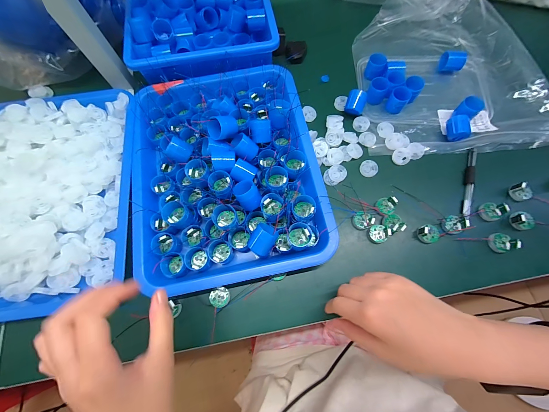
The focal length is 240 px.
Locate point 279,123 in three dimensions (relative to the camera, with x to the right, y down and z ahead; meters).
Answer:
(0.007, -0.122, 0.350)

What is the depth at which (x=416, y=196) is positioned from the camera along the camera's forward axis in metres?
0.349

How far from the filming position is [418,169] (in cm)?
36.4

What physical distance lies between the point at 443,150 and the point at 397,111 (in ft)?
0.311

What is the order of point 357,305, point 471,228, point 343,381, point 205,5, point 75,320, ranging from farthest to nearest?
point 205,5 → point 343,381 → point 471,228 → point 357,305 → point 75,320

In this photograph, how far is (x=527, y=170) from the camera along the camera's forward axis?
35.9 cm

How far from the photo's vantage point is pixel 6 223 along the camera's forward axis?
0.298 meters

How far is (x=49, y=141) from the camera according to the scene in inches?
13.34

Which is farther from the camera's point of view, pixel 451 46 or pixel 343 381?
pixel 451 46

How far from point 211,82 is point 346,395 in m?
0.504

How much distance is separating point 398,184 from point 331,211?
12.6cm

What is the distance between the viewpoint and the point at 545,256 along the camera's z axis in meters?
0.324

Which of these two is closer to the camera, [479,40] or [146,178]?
[146,178]

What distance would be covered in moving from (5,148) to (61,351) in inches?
12.96

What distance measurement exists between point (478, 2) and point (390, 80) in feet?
0.787

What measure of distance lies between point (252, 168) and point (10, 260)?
325mm

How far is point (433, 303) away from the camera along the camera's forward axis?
0.214 meters

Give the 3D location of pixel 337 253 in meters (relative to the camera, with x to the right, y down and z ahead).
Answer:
(0.085, 0.065, 0.320)

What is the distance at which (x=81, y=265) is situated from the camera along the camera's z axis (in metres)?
0.313

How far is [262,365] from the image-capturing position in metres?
0.469

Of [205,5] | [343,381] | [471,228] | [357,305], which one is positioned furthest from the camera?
[205,5]

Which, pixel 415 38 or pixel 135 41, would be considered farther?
pixel 415 38

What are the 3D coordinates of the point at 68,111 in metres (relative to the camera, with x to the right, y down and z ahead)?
(-0.315, -0.145, 0.360)
